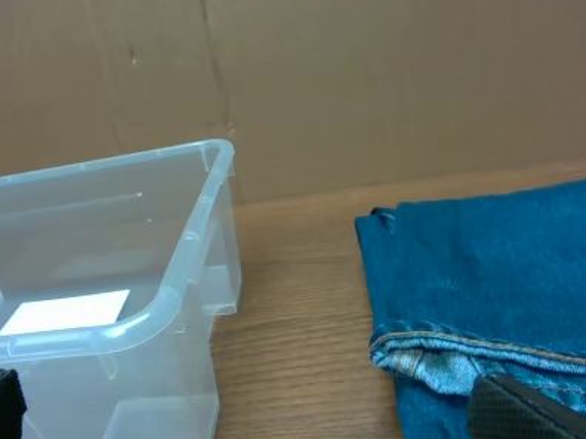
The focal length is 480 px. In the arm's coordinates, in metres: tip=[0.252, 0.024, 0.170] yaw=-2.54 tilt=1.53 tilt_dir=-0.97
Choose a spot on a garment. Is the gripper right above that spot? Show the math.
Garment: pixel (546, 284)
Spot straight below the gripper: below the image
Error right in the image ≈ 0.173 m
Error up in the image ≈ 0.192 m
Image right, in the arm's axes = (cos(yaw), sin(yaw)) = (cos(-2.54), sin(-2.54)) = (-0.824, -0.566)
Image up, in the arm's axes = (-sin(yaw), cos(yaw)) = (0.566, -0.824)
Move = error right × image right + error up × image up = 0.173 × (-0.824, -0.566) + 0.192 × (0.566, -0.824) = (-0.034, -0.256) m
New position = tip + move = (0.252, 0.024) + (-0.034, -0.256) = (0.218, -0.232) m
Distance to move = √((-0.034)² + (-0.256)²) = 0.258 m
Lined up (within 0.02 m)? 0.258 ≥ 0.02, so no
